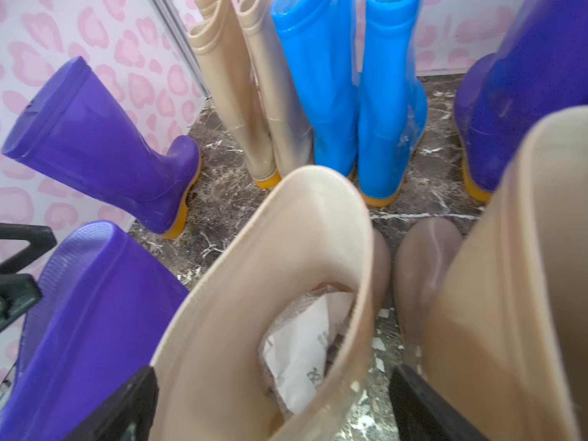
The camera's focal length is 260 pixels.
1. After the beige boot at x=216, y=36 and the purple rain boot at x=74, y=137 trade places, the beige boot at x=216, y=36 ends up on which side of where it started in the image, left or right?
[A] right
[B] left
B
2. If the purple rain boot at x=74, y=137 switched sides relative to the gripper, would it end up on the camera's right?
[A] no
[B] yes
B
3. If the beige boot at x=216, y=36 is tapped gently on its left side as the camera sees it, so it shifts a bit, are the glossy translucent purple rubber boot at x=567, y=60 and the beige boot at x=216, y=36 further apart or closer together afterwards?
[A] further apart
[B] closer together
B
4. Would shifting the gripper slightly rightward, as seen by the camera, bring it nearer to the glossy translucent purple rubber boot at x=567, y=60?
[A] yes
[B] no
A
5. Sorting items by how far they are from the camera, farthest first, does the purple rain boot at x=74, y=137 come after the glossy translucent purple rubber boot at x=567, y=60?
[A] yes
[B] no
B
